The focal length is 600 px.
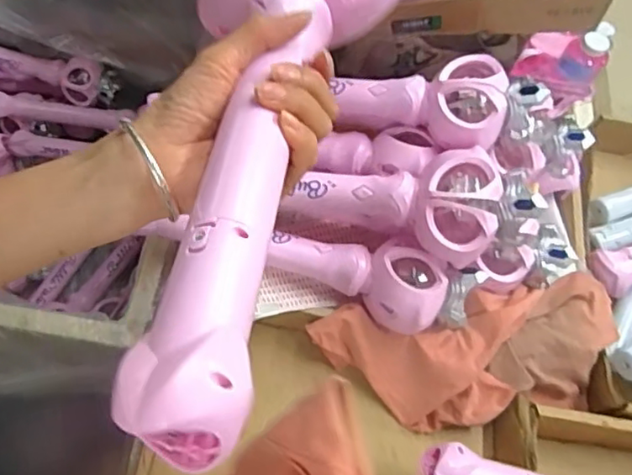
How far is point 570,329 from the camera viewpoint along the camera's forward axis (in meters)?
0.640

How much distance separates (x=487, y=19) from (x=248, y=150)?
0.455 meters

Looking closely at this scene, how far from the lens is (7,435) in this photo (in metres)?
0.646

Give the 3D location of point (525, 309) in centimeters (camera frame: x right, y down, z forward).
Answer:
(20.1, 6.9, 62.5)

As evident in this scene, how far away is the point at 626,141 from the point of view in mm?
818

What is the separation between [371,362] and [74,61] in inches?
29.83

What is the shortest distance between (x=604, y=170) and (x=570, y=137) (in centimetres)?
16.7

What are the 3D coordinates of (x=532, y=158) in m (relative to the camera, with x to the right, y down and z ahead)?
(0.225, -0.085, 0.672)

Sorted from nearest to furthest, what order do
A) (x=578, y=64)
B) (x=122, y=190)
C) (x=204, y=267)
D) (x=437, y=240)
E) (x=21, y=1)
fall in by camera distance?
(x=204, y=267), (x=122, y=190), (x=437, y=240), (x=578, y=64), (x=21, y=1)

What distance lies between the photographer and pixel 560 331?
0.640 m

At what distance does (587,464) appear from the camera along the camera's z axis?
661 millimetres

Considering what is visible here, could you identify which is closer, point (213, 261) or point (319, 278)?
point (213, 261)

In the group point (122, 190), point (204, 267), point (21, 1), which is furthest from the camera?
point (21, 1)

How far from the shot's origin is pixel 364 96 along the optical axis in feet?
2.089

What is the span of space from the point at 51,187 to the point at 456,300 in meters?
0.429

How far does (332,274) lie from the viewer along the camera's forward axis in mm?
611

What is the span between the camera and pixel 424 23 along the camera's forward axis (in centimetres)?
63.8

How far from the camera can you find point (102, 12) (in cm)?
94.1

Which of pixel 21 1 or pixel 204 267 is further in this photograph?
pixel 21 1

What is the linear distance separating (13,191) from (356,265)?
1.237 ft

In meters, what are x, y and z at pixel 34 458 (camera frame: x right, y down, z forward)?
(-0.310, 0.244, 0.633)

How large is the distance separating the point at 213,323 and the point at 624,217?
0.654 meters

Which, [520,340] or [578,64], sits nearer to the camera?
[520,340]
